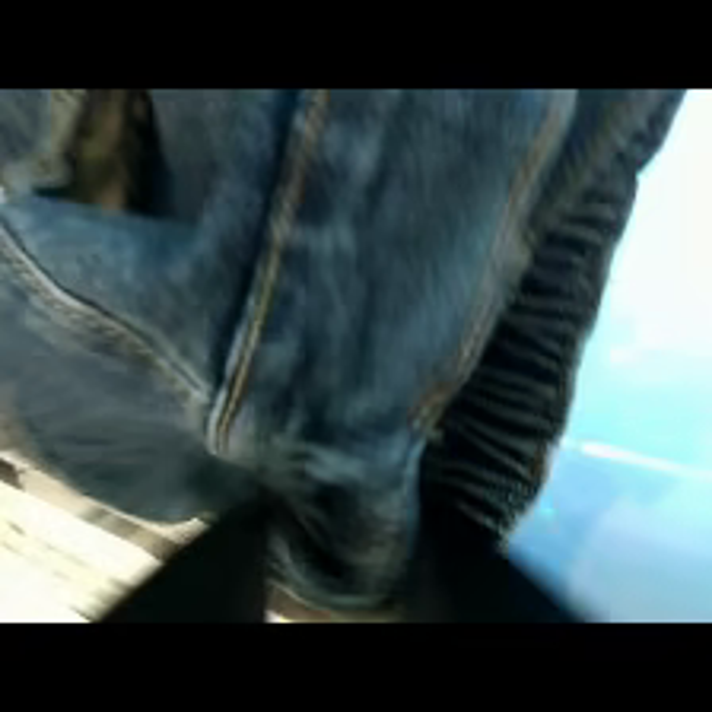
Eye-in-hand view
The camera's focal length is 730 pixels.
(1) distance from camera to the spot at pixel column 252, row 538? No need to be exact.
Solution: ~13 centimetres
(2) Tell me the distance from the camera to the spot at pixel column 640, row 487. No need to be exact.
Solution: ~19 centimetres
(3) Does the spot at pixel column 583, row 557 appear closer to the camera than the spot at pixel column 526, row 595 in this picture? Yes or no?
Solution: No
(4) Which is nearer in depth, the spot at pixel column 643, row 348 or the spot at pixel column 36, row 602?
Solution: The spot at pixel column 643, row 348
(5) Please report the distance between the lens and the spot at pixel column 704, row 500. No need to be exact.
Solution: ~18 centimetres
